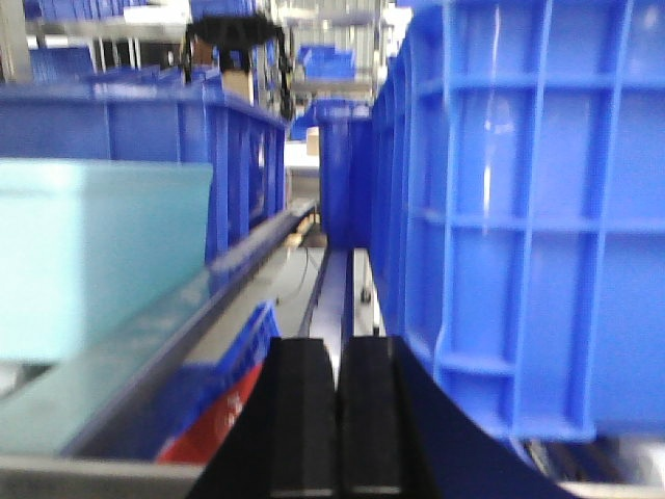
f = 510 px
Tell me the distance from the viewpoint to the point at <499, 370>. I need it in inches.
7.9 inches
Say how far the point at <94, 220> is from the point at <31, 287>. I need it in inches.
1.7 inches
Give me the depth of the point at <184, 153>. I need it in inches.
18.7 inches
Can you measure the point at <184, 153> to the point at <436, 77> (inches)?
13.0 inches
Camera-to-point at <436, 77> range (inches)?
7.7 inches
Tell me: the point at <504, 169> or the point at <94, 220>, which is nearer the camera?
The point at <504, 169>
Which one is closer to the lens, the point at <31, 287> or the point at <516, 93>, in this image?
The point at <516, 93>
